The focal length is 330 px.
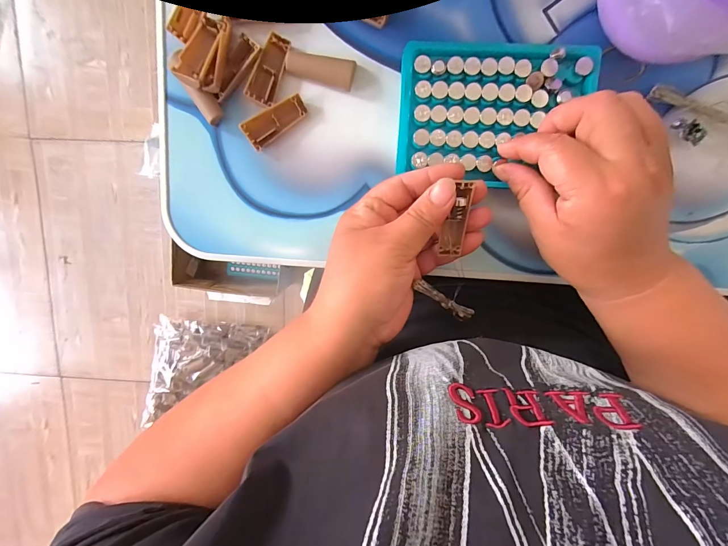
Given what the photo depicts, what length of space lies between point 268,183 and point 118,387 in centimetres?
89.3

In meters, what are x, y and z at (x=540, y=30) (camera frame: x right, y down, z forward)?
(0.128, -0.176, 0.242)

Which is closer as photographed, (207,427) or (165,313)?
(207,427)

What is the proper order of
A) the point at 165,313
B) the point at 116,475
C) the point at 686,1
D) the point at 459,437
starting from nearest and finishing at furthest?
the point at 459,437 < the point at 686,1 < the point at 116,475 < the point at 165,313

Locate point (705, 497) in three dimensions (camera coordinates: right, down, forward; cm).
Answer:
(13.2, 8.7, 12.8)

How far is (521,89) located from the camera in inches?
8.95

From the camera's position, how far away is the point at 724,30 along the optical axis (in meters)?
0.174

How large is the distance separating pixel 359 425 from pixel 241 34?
0.277 metres

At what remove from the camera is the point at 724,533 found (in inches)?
4.77

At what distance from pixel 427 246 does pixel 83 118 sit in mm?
975

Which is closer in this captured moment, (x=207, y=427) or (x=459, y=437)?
(x=459, y=437)

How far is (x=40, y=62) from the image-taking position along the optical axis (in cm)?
77.9

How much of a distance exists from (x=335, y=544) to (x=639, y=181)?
0.219 metres

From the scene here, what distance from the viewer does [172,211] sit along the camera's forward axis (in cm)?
27.0

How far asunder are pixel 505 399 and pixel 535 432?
0.019 metres

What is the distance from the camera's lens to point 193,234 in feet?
0.900

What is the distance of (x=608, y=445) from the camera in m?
0.144

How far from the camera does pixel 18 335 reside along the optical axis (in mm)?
873

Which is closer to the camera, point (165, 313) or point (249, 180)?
point (249, 180)

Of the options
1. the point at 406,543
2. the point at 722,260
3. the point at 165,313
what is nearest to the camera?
the point at 406,543

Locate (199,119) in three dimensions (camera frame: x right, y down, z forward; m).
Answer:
(-0.129, -0.120, 0.260)

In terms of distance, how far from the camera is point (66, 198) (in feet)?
2.705
